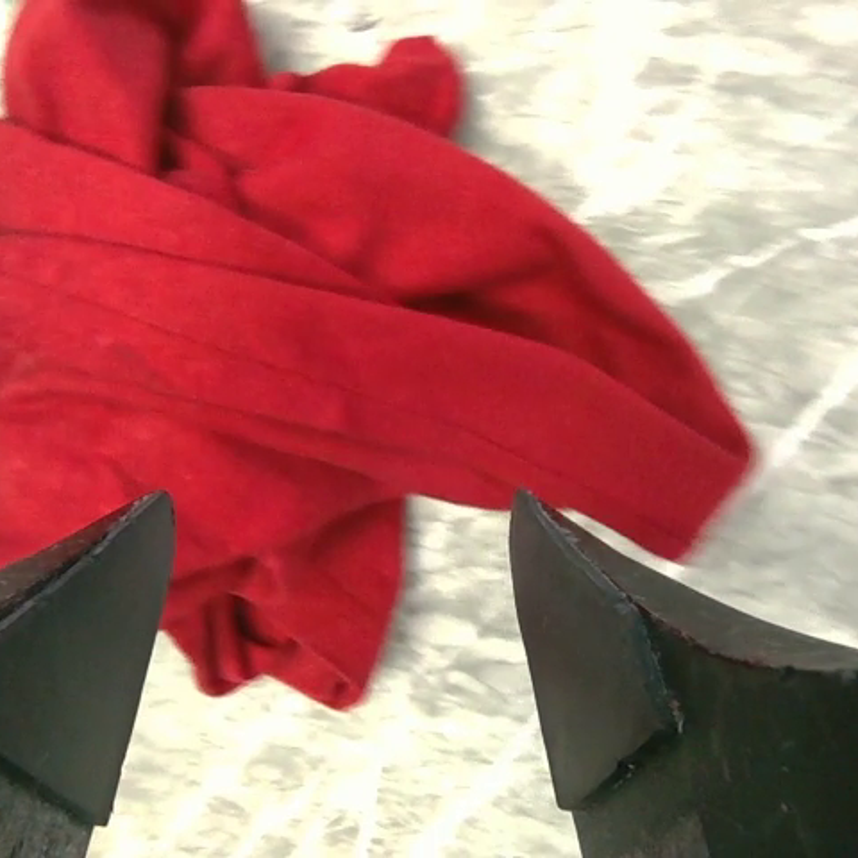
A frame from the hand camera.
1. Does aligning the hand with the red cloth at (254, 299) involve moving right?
no
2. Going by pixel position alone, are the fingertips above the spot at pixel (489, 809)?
yes
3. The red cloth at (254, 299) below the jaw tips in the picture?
no
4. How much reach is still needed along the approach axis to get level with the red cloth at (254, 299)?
0.067 meters
